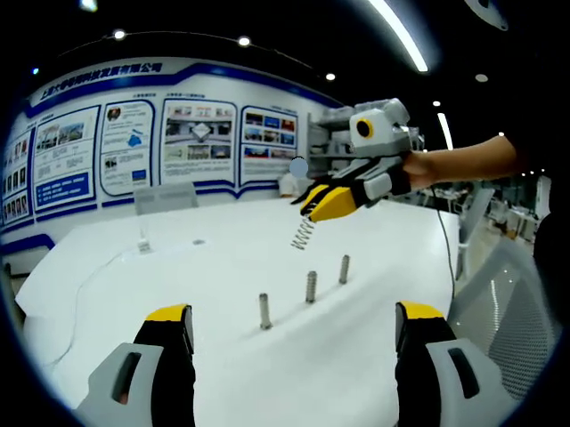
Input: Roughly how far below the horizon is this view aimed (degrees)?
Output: 13°
